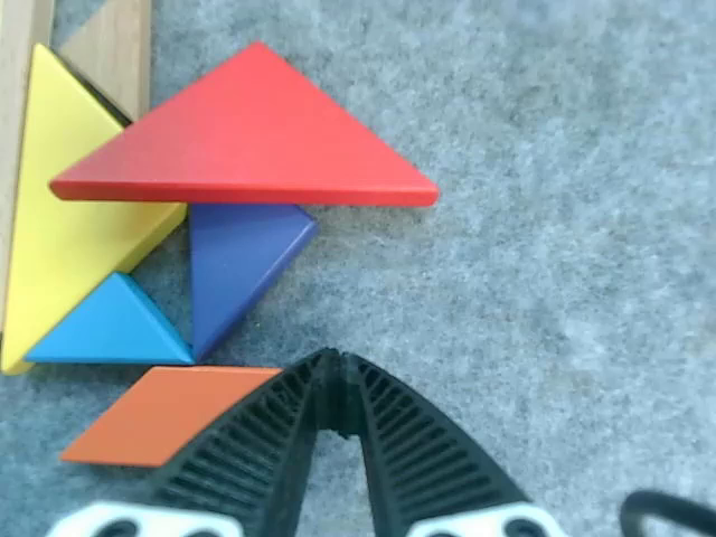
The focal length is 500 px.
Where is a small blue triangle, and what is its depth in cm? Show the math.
Pixel: (107, 326)
Endpoints: (108, 363), (109, 277)
Span in pixels = √((109 − 108)² + (363 − 277)²) = 86 px
Physical span ≈ 2.3 cm
Depth = focal length × physical span ÷ span in pixels = 500 × 2.3 ÷ 86 = 13.4 cm
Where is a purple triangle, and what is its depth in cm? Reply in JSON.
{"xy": [237, 260], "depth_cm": 13.2}
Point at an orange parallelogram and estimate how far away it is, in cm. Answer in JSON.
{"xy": [162, 415], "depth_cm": 12.7}
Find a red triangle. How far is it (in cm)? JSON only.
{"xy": [242, 140], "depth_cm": 12.9}
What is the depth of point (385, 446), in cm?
9.4
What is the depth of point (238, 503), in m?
0.080
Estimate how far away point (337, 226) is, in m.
0.142
